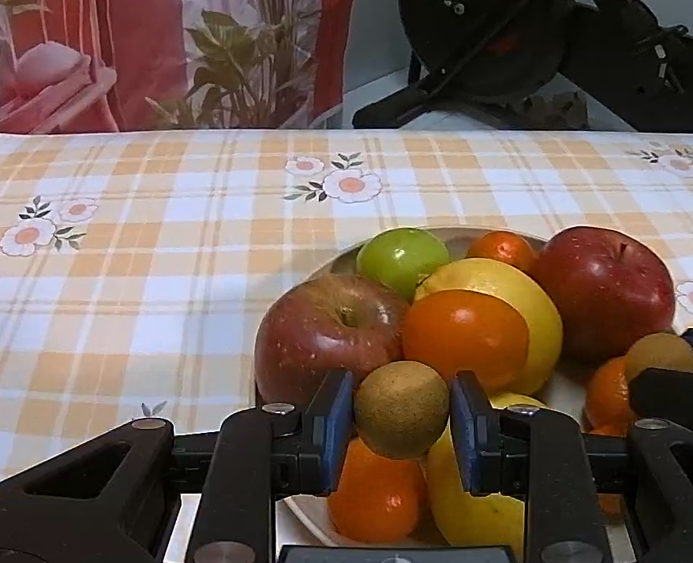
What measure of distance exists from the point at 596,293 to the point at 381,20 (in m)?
1.421

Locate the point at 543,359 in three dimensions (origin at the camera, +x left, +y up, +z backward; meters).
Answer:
(-0.077, -0.032, -0.223)

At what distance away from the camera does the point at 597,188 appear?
0.384 m

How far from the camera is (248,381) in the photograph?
0.859ft

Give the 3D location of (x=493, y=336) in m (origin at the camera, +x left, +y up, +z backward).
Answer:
(-0.047, -0.018, -0.186)

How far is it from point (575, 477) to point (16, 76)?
59.6 cm

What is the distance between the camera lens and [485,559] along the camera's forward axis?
61mm

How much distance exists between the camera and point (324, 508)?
198 millimetres

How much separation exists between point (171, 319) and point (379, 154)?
195 millimetres

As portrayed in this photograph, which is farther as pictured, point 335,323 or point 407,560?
point 335,323

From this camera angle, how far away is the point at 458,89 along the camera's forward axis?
1408 mm

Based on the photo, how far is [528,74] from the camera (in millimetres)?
1256

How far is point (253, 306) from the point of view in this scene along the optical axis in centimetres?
29.6

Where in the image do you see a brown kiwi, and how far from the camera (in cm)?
(402, 408), 13.8 cm

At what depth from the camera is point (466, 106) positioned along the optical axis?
4.732ft

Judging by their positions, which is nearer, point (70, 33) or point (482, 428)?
point (482, 428)

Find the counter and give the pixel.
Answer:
(95,278)

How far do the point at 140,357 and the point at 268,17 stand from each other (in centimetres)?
66.7

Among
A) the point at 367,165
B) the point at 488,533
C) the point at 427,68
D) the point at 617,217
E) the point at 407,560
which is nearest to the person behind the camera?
the point at 407,560

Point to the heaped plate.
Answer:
(556, 389)
